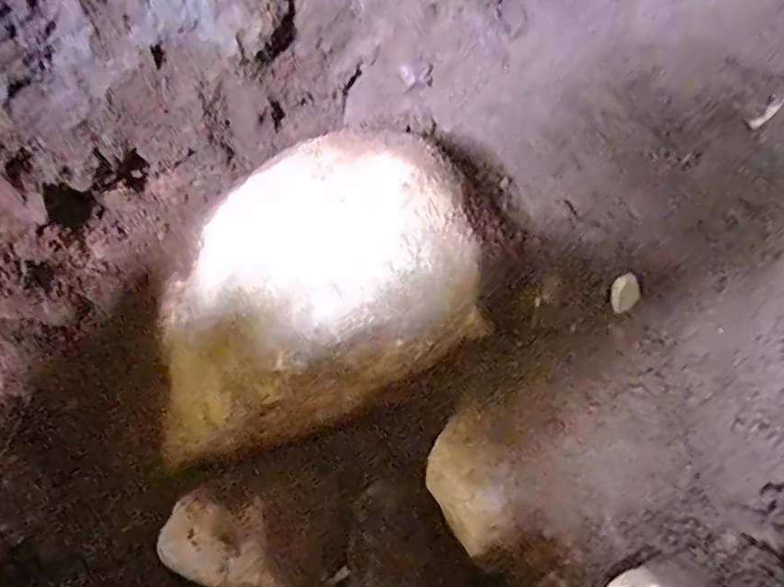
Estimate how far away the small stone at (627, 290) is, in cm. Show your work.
Edge pixels: (625, 273), (625, 312)
Real size ≈ 3.1 cm
Size in the image = 312 - 273 = 39 px
Focal length ≈ 570 px
Depth = focal length · real size / size in the image = 570 · 3.1 / 39 = 45.3 cm
